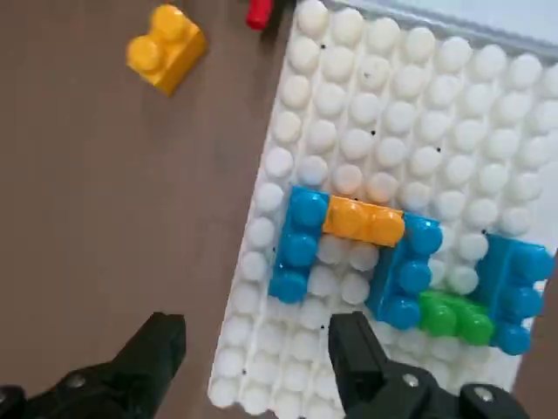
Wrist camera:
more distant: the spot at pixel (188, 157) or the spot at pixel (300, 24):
the spot at pixel (188, 157)
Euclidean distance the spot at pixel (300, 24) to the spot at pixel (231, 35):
3 inches
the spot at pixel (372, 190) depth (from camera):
12 inches
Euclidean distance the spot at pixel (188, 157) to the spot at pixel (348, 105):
6 inches
